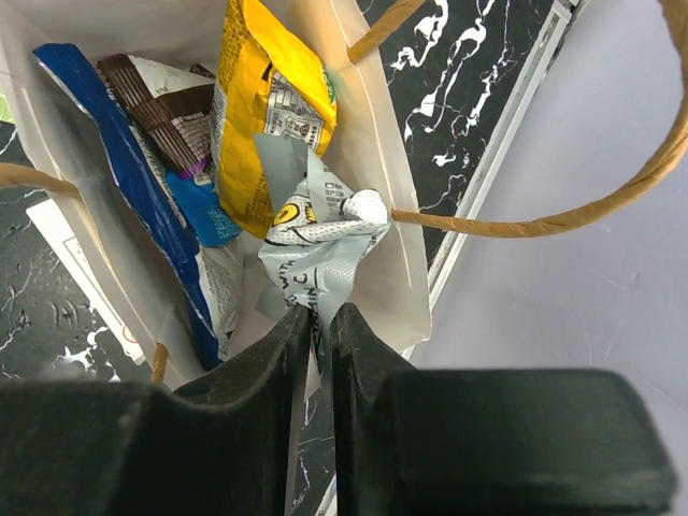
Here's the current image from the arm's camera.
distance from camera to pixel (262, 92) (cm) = 15.6
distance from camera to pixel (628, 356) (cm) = 26.9
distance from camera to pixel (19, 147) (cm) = 26.8
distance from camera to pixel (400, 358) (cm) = 9.3
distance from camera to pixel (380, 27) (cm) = 12.2
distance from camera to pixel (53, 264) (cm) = 28.9
